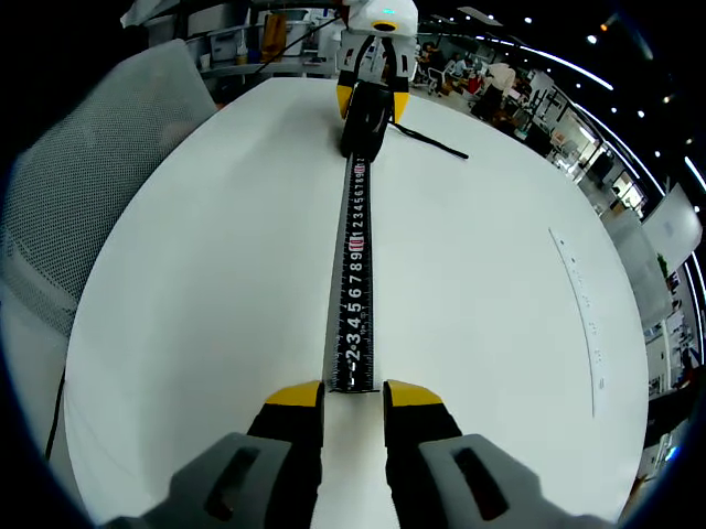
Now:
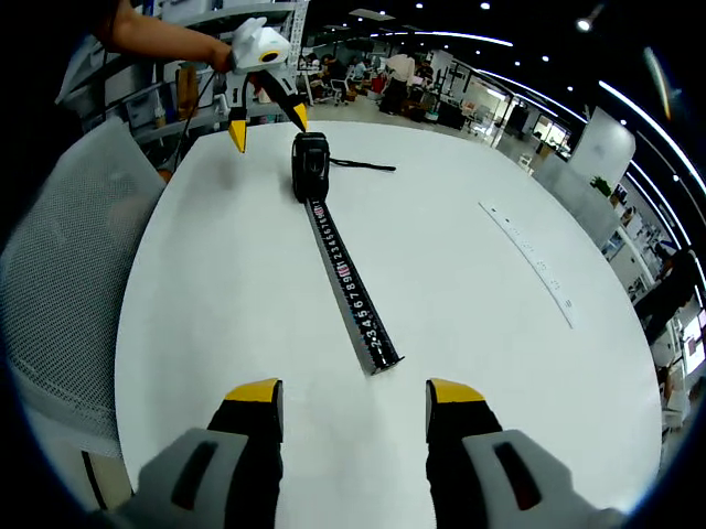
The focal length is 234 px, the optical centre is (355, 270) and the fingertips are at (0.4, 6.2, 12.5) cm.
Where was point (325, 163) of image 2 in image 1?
[384, 119]
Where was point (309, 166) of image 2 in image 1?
[363, 117]
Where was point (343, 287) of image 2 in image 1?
[346, 264]
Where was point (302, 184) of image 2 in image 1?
[350, 135]
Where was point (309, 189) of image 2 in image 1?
[357, 142]
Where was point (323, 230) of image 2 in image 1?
[354, 191]
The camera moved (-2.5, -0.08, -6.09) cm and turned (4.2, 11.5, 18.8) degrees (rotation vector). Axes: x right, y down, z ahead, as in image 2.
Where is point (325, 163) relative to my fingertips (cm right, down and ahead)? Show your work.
In image 1: (384, 119)
Lens distortion: large, but it mostly cancels out here
Corrected for the turn = (384, 119) rotated by (-4.2, -11.5, -18.8) degrees = (291, 146)
Parallax in x = 291 - 325 = -34 px
Pixels from centre = 291 - 355 = -64 px
Depth = (focal length * move right - pixels from centre * move ahead) / parallax = (234 * (-2.5) - (-64) * (-6.09)) / (-34) = (-585 - 389.76) / (-34) = -974.76 / (-34) = 28.7 cm
Right of the camera ~ -3.9 cm
Down from the camera ~ -14.2 cm
Offset = (right, down, depth) - fingertips = (-3.9, -14.2, 28.7) - (0.4, 6.2, 12.5) = (-4.3, -20.4, 16.2) cm
If I closed now, would that point be between the fingertips? no
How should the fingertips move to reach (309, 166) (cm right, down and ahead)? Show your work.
In image 1: (363, 117)
Lens distortion: large, but it mostly cancels out here
Corrected for the turn = (363, 117) rotated by (-4.2, -11.5, -18.8) degrees = (270, 149)
Parallax in x = 270 - 309 = -39 px
Pixels from centre = 270 - 355 = -85 px
Depth = (focal length * move right - pixels from centre * move ahead) / parallax = (234 * (-2.5) - (-85) * (-6.09)) / (-39) = (-585 - 517.65) / (-39) = -1102.65 / (-39) = 28.3 cm
Right of the camera ~ -6.0 cm
Down from the camera ~ -13.6 cm
Offset = (right, down, depth) - fingertips = (-6.0, -13.6, 28.3) - (0.4, 6.2, 12.5) = (-6.4, -19.8, 15.8) cm
If I closed now, would that point be between the fingertips? no
